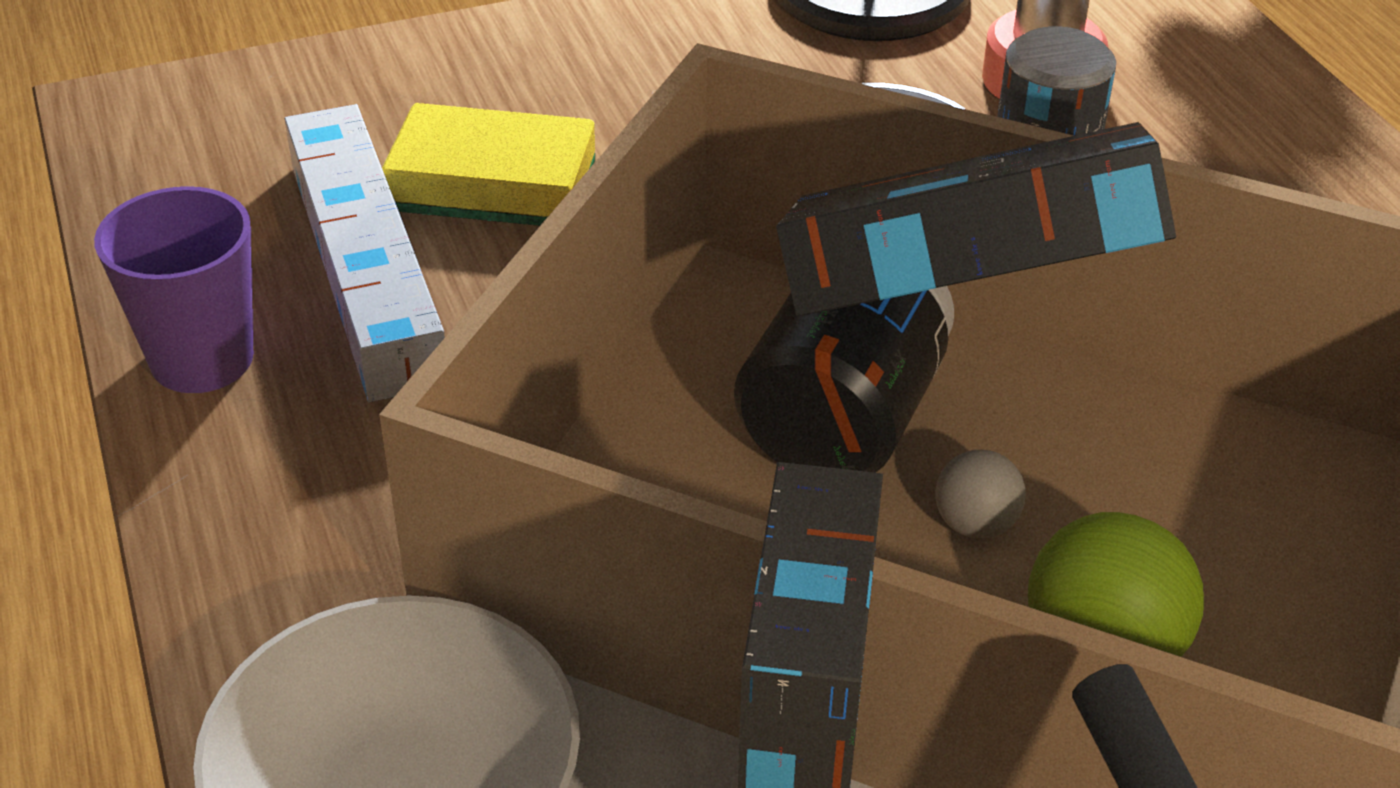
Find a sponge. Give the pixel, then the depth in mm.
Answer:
[487,163], 1001 mm

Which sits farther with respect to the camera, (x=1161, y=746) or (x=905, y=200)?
(x=905, y=200)

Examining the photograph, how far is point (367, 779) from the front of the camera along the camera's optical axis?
2.393 feet

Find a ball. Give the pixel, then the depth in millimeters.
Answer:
[980, 494], 804 millimeters

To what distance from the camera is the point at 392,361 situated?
0.886m

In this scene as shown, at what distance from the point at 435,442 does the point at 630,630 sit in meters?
0.109

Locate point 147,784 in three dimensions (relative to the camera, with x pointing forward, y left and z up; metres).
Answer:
(1.490, 0.447, -0.316)

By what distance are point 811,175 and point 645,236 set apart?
93 mm

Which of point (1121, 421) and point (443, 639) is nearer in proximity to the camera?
point (443, 639)

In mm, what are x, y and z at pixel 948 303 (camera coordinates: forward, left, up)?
(872, -118, 43)

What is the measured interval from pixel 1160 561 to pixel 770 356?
0.193 metres

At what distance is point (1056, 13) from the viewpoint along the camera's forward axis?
1.058 m

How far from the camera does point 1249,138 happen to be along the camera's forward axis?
1073 mm

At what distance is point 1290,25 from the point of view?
237.5 cm

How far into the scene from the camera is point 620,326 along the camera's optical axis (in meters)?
0.906

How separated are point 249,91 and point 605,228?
0.353 meters

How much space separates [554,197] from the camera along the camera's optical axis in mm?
989

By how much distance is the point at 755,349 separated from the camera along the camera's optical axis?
83.1 centimetres
